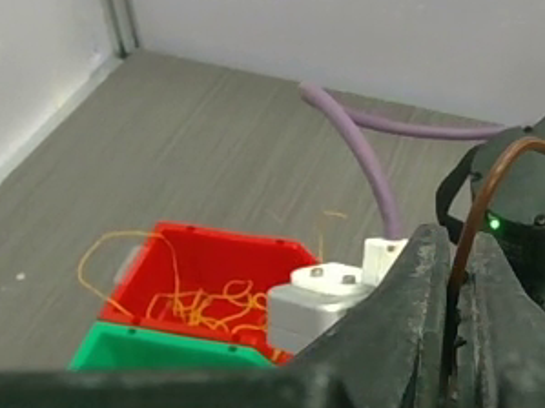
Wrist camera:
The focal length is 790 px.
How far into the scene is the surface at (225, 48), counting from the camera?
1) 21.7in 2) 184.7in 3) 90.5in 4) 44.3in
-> 4) 44.3in
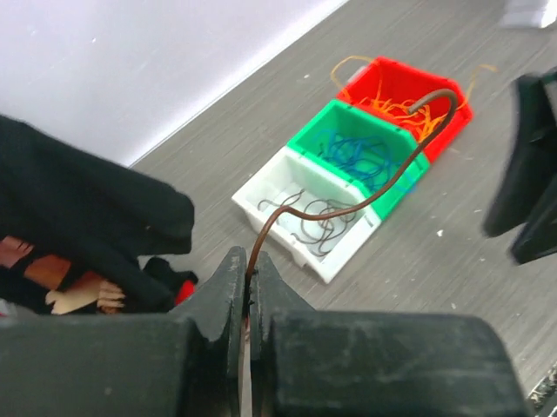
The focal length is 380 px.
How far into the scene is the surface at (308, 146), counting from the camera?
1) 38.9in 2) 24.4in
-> 2) 24.4in
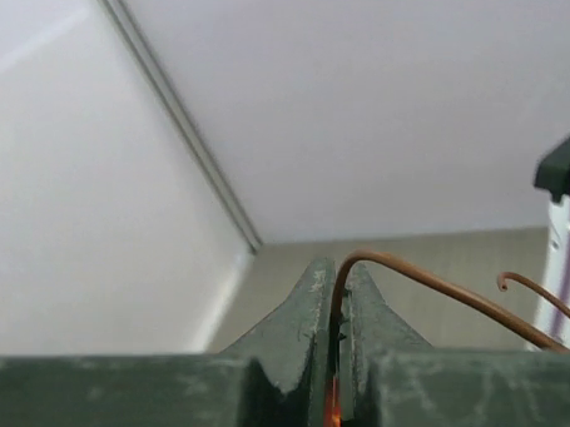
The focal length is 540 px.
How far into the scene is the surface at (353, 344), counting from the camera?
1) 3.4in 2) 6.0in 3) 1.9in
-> 1) 3.4in
